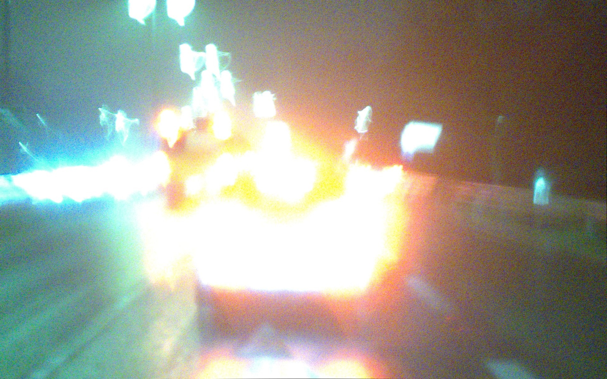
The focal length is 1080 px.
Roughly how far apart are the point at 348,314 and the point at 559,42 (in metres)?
26.0

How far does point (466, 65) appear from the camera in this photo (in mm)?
35167

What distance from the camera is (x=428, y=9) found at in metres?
35.2

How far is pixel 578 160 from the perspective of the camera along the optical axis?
33145mm

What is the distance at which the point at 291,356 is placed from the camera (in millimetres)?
8631

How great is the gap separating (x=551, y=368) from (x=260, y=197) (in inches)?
120

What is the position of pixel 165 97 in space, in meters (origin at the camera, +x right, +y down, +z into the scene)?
(-7.19, -4.63, 57.36)

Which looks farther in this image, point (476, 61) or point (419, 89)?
point (419, 89)

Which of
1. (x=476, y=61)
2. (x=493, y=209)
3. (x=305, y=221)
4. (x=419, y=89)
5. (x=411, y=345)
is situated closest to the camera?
(x=411, y=345)

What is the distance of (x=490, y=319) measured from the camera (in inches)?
419

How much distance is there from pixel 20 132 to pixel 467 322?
751 inches

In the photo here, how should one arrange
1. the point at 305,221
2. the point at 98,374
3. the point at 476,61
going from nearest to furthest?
1. the point at 98,374
2. the point at 305,221
3. the point at 476,61

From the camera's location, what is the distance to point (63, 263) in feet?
52.9

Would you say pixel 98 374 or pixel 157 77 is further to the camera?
pixel 157 77

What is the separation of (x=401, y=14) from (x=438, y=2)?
2131mm

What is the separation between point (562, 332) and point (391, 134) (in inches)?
1760

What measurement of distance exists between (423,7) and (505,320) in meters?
26.0

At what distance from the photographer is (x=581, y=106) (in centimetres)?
3434

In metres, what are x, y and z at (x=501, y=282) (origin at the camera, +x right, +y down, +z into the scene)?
(2.58, 1.25, 13.98)

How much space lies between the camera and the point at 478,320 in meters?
10.6

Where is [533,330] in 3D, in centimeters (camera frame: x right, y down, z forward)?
(216, 134, 1008)

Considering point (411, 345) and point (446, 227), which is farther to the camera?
point (446, 227)

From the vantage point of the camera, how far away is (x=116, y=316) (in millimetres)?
10616
